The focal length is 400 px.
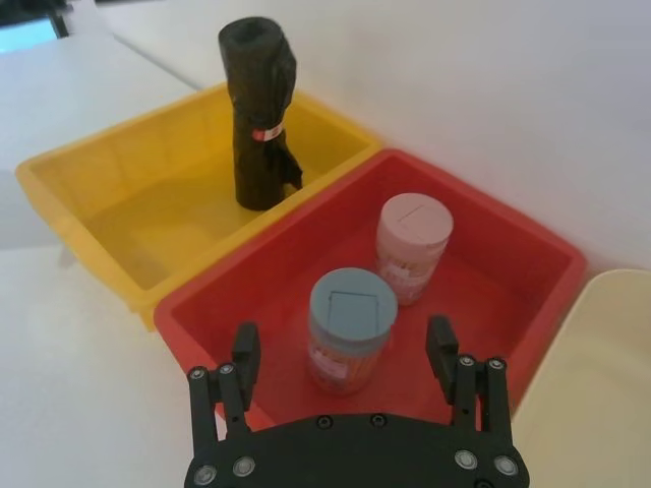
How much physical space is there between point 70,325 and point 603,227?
39.5 centimetres

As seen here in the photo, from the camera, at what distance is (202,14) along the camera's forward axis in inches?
17.65

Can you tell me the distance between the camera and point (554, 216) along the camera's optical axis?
30.2 cm

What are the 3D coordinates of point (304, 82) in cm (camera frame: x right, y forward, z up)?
(-2.3, 39.9, 16.1)

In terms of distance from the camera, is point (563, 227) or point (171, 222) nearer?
point (563, 227)

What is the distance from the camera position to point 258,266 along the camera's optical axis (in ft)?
0.901

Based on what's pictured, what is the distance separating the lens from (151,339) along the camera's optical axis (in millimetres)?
287

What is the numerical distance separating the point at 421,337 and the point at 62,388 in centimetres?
25.5

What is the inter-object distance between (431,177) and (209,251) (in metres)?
0.188

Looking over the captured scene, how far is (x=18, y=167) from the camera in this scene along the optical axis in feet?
0.978

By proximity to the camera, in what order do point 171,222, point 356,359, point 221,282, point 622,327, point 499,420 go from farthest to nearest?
point 171,222 → point 622,327 → point 221,282 → point 356,359 → point 499,420

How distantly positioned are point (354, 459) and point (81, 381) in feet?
0.803

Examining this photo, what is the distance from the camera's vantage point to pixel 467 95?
296 mm

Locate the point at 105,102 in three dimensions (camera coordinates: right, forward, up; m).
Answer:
(-0.273, 0.487, 0.175)

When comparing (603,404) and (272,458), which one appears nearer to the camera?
(272,458)

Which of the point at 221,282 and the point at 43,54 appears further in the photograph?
the point at 43,54

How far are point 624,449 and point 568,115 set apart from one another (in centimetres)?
22.6

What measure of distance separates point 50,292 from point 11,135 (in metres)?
0.235

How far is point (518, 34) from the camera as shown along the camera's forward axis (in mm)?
253

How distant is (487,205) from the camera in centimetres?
31.3

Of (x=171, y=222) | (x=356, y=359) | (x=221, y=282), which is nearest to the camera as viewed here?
(x=356, y=359)

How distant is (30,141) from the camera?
429mm

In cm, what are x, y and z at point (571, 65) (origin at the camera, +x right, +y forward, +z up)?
(15.0, 24.3, 11.0)
